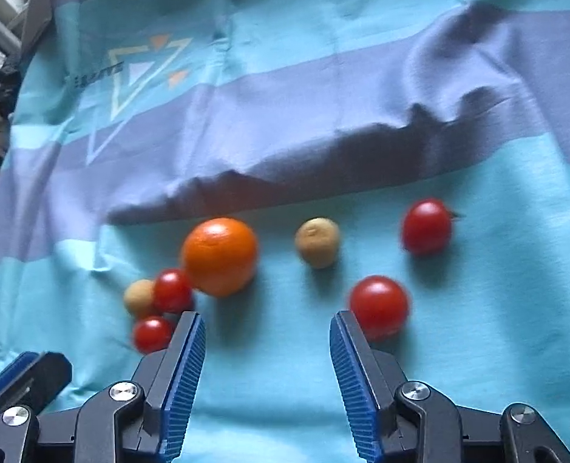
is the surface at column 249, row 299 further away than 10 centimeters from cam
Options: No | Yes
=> Yes
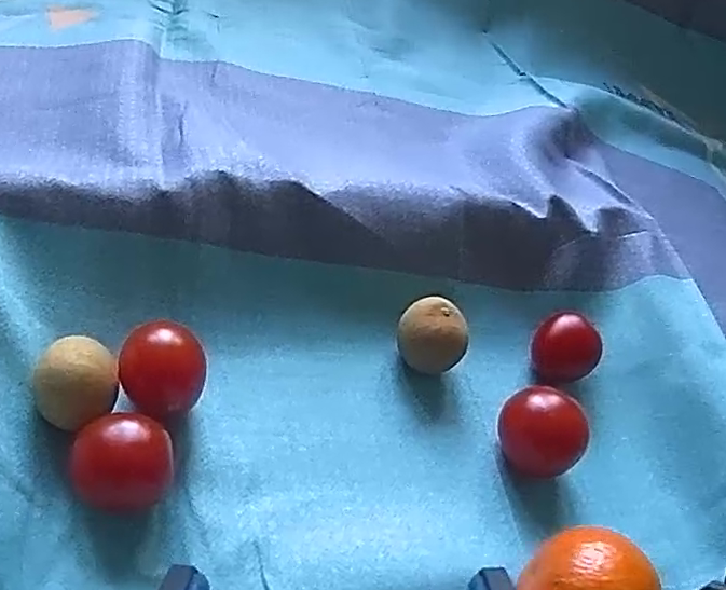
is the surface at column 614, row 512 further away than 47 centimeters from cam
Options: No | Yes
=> No
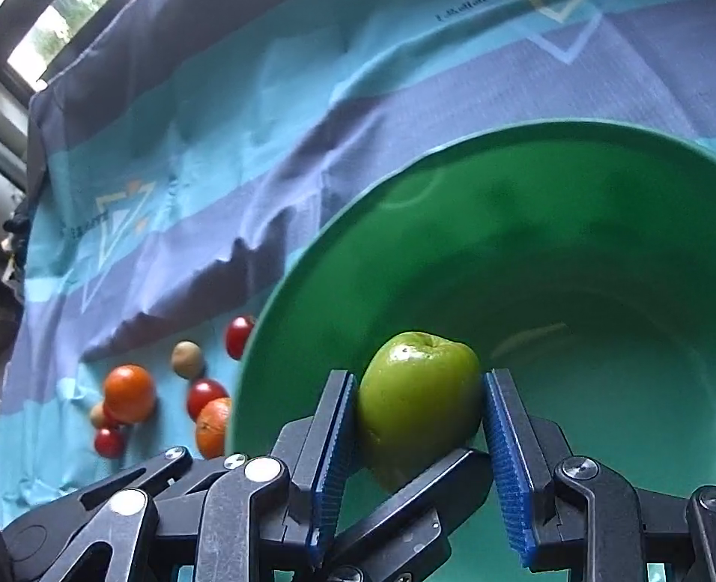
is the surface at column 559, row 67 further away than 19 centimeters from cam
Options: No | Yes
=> Yes
